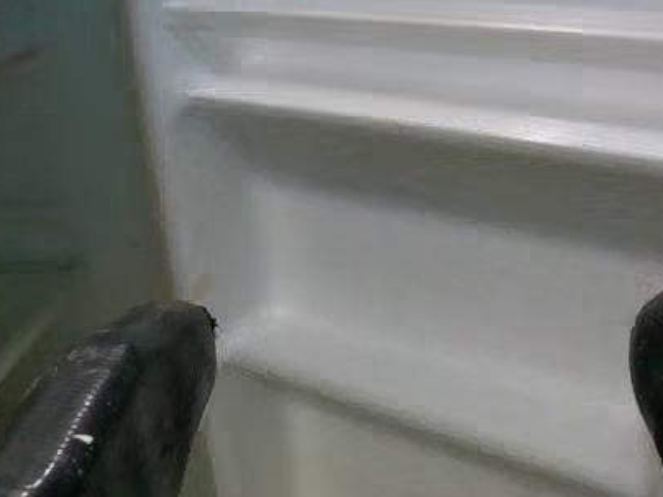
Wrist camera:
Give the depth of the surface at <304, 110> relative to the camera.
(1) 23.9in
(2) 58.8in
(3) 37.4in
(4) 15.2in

(4)

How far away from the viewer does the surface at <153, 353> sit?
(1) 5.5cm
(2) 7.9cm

(2)

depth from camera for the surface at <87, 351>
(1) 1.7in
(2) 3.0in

(2)

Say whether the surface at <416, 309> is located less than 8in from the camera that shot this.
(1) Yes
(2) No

(2)

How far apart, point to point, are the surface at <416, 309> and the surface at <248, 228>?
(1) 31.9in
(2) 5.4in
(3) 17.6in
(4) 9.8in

(2)

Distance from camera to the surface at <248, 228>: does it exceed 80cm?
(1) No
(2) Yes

(1)

